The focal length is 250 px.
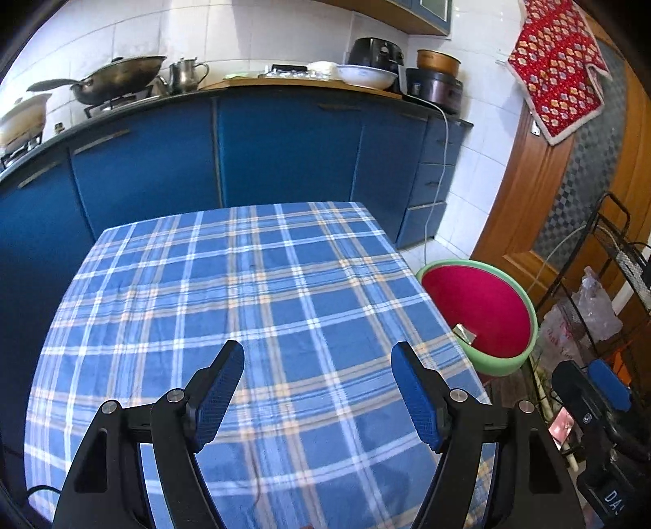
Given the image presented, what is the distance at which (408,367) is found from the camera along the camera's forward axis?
9.3cm

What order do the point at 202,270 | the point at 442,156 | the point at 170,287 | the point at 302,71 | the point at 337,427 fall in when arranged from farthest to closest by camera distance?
1. the point at 442,156
2. the point at 302,71
3. the point at 202,270
4. the point at 170,287
5. the point at 337,427

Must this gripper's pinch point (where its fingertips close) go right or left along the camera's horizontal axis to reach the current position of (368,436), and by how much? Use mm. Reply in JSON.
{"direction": "right", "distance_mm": 42}

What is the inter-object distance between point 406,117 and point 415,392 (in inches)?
39.43

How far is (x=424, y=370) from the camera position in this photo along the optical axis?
8.9 cm

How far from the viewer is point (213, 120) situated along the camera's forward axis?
0.48 metres

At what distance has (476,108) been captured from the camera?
90.1cm

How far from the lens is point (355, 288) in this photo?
0.32 metres

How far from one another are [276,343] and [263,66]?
115.2 centimetres

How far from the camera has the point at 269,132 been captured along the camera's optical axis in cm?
57.7

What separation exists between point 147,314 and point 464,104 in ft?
5.13

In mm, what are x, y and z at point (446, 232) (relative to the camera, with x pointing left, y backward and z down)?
(-797, -1411, -283)

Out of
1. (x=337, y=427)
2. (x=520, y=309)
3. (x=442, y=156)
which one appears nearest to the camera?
(x=337, y=427)

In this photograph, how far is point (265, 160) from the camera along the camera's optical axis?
627 mm

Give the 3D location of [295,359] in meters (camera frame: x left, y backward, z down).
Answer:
(0.024, -0.238, 0.080)

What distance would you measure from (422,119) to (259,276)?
964mm

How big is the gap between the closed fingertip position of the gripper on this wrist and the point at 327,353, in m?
0.12

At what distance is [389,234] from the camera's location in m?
1.21

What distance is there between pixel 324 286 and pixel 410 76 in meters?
1.21

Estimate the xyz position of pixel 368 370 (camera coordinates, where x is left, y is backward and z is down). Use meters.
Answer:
(-0.048, -0.232, 0.091)

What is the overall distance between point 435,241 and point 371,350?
1.45 metres

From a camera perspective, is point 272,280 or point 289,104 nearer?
point 272,280

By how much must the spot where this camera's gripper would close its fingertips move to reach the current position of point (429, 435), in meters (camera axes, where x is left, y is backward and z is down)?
(-0.037, 0.064, 0.018)

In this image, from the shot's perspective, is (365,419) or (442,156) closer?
(365,419)

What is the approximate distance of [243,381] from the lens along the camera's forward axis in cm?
21.4

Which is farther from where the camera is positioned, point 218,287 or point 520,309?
point 520,309

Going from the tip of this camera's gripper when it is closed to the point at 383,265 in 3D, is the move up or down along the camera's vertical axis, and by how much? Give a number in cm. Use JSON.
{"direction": "up", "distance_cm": 5.2}
